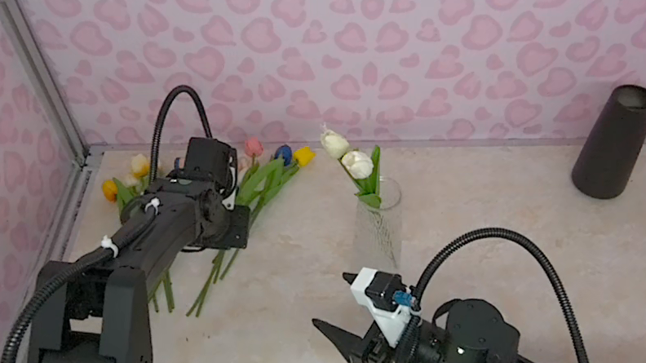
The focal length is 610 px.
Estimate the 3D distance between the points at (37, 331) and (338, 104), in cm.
76.8
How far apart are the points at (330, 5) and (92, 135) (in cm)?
56.7
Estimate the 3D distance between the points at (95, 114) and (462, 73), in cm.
71.1
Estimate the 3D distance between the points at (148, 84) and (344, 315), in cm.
56.5
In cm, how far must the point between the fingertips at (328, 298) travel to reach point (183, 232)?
19.2
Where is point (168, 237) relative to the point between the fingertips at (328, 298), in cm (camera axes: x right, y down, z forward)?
-16.8, -8.0, -9.7
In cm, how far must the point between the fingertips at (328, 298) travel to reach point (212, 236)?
21.1
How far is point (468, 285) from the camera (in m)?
1.025
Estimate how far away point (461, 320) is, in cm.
60.3
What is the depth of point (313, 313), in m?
0.993
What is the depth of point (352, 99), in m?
1.175
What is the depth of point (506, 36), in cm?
108.3
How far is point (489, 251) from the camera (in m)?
1.072
